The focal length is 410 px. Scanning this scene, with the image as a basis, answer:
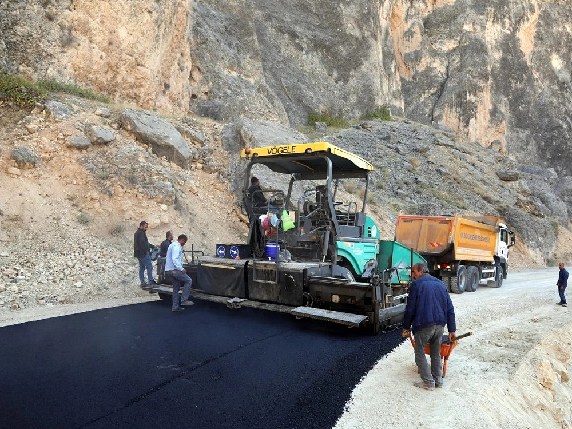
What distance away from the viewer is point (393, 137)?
28426mm

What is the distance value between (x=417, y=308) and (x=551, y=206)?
30.3 metres

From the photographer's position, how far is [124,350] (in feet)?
17.4

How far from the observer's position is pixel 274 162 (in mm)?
7469

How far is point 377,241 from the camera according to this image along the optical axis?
7.68 meters

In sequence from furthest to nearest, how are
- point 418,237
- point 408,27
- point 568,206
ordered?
point 408,27, point 568,206, point 418,237

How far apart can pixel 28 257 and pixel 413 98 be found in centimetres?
4030

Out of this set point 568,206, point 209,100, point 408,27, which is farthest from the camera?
point 408,27

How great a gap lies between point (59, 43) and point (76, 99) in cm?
210

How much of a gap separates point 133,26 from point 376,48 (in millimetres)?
25704

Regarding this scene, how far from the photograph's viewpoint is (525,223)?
2316 centimetres

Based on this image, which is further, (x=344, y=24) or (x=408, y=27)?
(x=408, y=27)

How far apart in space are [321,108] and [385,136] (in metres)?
5.57

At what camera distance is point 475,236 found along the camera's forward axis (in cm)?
1228

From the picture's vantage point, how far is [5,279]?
8099 millimetres

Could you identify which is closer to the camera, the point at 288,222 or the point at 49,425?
the point at 49,425

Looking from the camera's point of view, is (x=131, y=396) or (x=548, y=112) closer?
(x=131, y=396)

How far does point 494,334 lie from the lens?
21.6 feet

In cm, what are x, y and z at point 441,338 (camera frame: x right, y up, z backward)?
(170, -135, -441)

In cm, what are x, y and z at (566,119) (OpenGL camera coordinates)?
(3432, 1165, -4858)

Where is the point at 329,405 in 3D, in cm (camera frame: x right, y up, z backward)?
(43, -185, -396)

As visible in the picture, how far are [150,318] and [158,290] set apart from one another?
924mm

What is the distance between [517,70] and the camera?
150ft
